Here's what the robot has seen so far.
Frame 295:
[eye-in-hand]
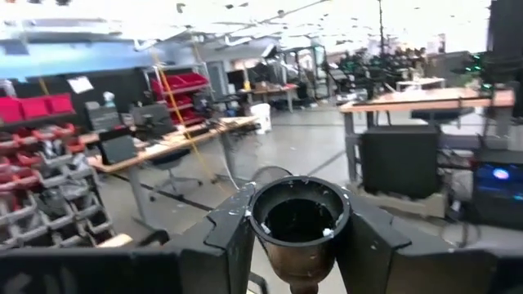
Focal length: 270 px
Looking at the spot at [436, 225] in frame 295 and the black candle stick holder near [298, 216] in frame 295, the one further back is the spot at [436, 225] in frame 295.
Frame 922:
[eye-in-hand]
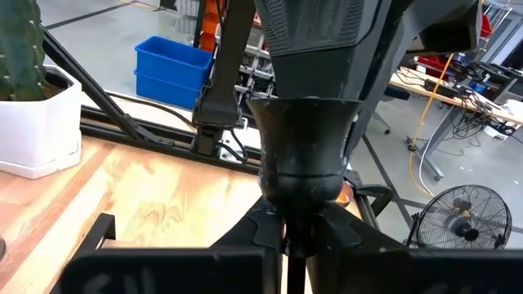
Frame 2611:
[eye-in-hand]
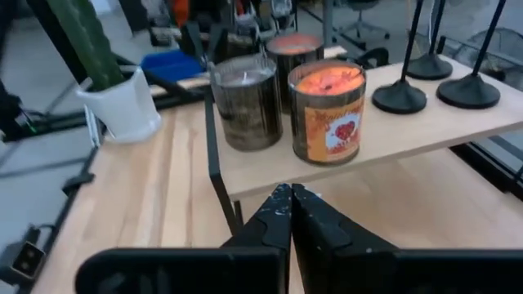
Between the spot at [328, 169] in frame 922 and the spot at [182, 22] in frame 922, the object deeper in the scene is the spot at [182, 22] in frame 922.
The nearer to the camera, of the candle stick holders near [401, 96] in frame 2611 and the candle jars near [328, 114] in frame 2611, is the candle jars.
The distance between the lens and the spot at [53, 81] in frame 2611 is 306 centimetres.
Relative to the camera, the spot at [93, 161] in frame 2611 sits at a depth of 60 centimetres.
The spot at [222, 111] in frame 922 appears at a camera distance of 49 centimetres.
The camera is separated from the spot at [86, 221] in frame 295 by 200 centimetres.
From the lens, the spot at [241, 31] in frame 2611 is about 46 centimetres away.
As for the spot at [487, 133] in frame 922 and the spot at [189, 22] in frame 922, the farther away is the spot at [487, 133] in frame 922.
